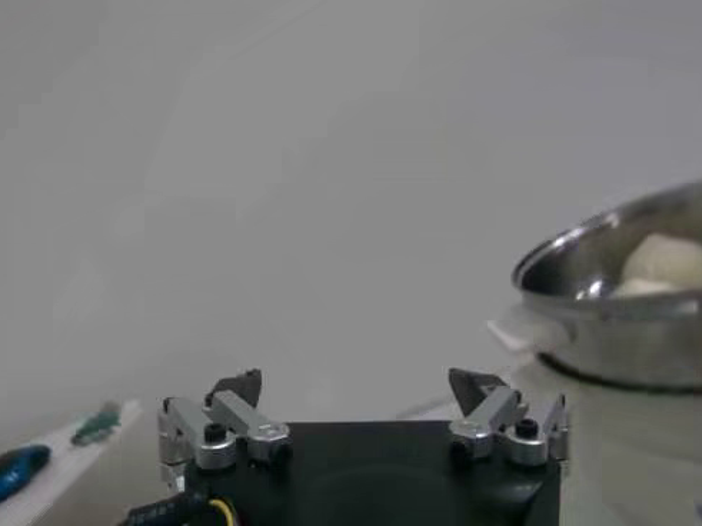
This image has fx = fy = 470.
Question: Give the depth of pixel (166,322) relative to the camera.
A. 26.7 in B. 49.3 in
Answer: A. 26.7 in

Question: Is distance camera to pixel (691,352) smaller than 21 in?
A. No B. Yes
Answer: B. Yes

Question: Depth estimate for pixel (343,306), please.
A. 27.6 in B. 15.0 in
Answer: A. 27.6 in

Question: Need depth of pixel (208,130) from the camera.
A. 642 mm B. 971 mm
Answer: A. 642 mm

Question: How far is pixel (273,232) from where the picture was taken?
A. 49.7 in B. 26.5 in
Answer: B. 26.5 in

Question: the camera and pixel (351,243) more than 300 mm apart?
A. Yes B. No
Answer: A. Yes

